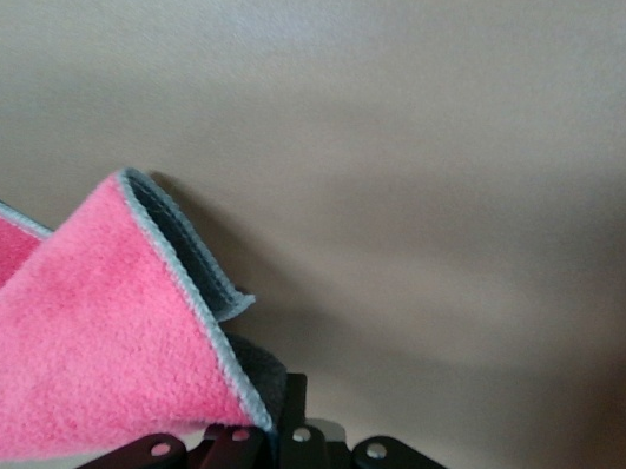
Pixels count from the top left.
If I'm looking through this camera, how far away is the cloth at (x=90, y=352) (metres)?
About 0.145 m.
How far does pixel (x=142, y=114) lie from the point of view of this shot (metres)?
About 0.177 m.
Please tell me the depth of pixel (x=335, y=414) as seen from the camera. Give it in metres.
About 0.204 m.
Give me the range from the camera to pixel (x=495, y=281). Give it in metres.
About 0.175 m.
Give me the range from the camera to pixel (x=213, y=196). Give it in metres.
About 0.183 m.
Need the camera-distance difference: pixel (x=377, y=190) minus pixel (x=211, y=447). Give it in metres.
About 0.056 m.
